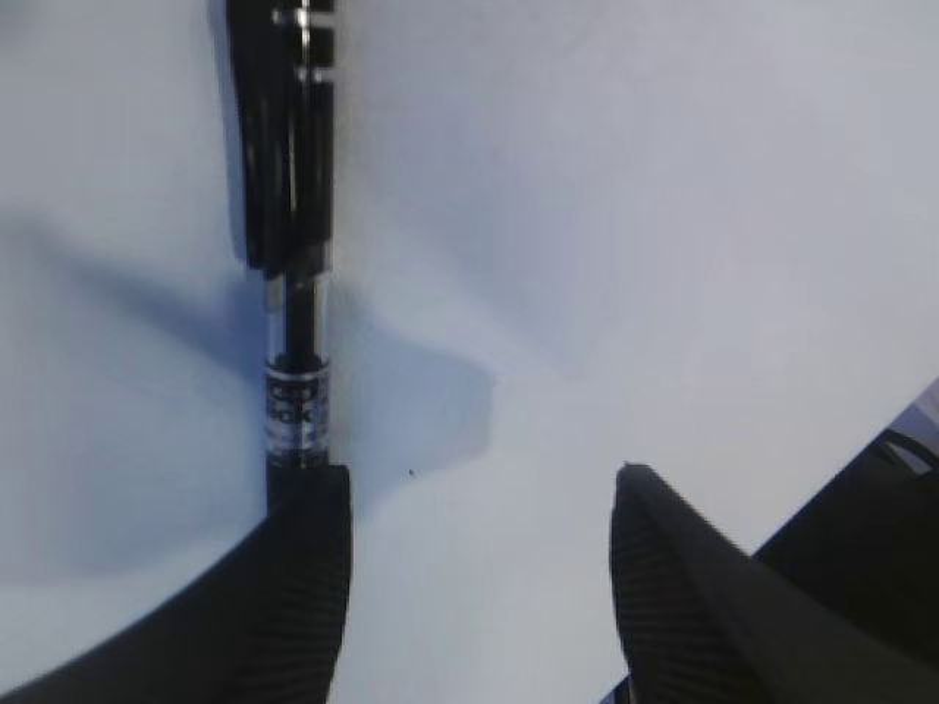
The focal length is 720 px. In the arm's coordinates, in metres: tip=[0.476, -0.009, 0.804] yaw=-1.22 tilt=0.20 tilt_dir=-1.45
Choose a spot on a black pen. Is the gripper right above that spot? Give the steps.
Black pen: pixel (282, 43)
Where the gripper would land: (452, 420)
Error right in the image ≈ -0.027 m
Error up in the image ≈ 0.073 m
Image right, in the arm's axes = (cos(yaw), sin(yaw)) = (cos(-1.22), sin(-1.22)) = (0.344, -0.939)
Image up, in the arm's axes = (-sin(yaw), cos(yaw)) = (0.939, 0.344)
Move = error right × image right + error up × image up = -0.027 × (0.344, -0.939) + 0.073 × (0.939, 0.344) = (0.059, 0.050) m
Goal = tip + move = (0.476, -0.009) + (0.059, 0.050) = (0.535, 0.041) m
Distance to move = √(0.059² + 0.050²) = 0.077 m
Lined up (within 0.02 m)? 0.077 ≥ 0.02, so no
